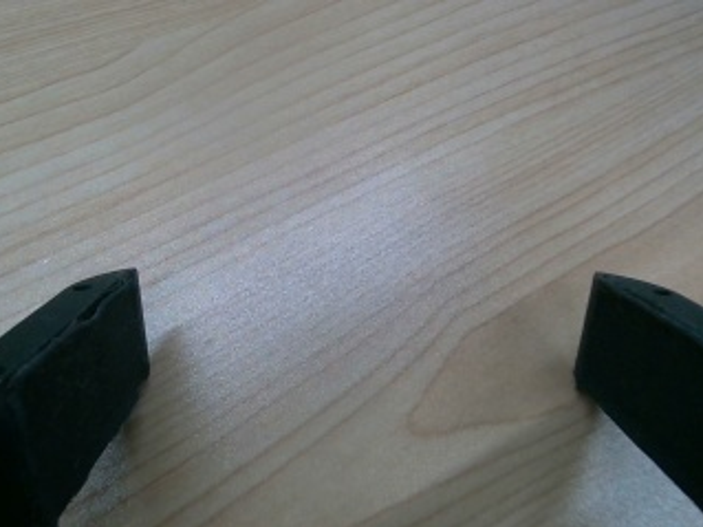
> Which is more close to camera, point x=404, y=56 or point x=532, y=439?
point x=532, y=439
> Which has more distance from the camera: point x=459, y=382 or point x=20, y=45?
point x=20, y=45
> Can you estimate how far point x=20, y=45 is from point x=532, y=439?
approximately 17.2 cm
